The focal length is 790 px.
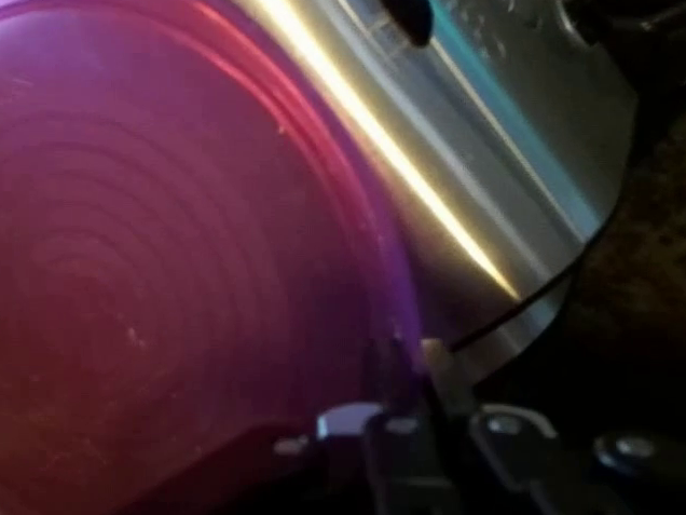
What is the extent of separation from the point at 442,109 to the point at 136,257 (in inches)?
3.12

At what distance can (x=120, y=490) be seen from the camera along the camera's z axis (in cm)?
20.4

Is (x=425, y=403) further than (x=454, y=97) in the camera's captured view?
No

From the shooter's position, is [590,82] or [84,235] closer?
[84,235]

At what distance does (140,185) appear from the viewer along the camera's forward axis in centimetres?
17.9

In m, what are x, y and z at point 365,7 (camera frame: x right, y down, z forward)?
(0.004, -0.056, 0.182)

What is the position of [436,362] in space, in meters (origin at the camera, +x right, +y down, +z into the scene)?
(0.018, 0.020, 0.156)

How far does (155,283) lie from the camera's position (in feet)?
0.609

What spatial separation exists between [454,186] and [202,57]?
0.210 feet

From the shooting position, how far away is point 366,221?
6.48 inches

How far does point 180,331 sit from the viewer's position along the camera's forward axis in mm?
188

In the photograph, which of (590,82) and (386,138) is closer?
(386,138)

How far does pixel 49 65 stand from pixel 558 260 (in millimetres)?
126

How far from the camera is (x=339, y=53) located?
0.181 metres

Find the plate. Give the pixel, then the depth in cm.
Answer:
[92,271], 18.9 cm

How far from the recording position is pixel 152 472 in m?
0.200

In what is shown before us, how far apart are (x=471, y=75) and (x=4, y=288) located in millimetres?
127

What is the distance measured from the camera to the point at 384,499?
9.9 centimetres
